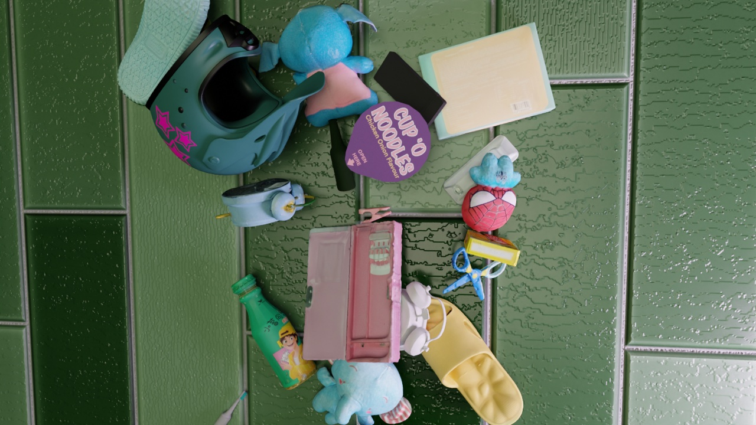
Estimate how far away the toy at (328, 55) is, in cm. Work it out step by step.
Opposite edges: (318, 5), (318, 127)
Real size ≈ 20.4 cm
Size in pixels = 127 - 5 = 122 px
Focal length ≈ 540 px
Distance = focal length · real size / size in pixels = 540 · 20.4 / 122 = 90.3 cm
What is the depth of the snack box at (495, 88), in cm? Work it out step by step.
Opposite edges: (423, 78), (541, 47)
Real size ≈ 20.0 cm
Size in pixels = √((541 - 423)² + (78 - 47)²) = 122 px
Distance = focal length · real size / size in pixels = 540 · 20.0 / 122 = 88.5 cm
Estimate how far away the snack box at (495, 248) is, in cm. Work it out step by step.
Opposite edges: (464, 239), (519, 255)
Real size ≈ 9.0 cm
Size in pixels = √((519 - 464)² + (255 - 239)²) = 57 px
Distance = focal length · real size / size in pixels = 540 · 9.0 / 57 = 85.3 cm
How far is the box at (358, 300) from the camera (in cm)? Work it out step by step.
Opposite edges: (352, 225), (352, 361)
Real size ≈ 23.0 cm
Size in pixels = 361 - 225 = 136 px
Distance = focal length · real size / size in pixels = 540 · 23.0 / 136 = 91.3 cm
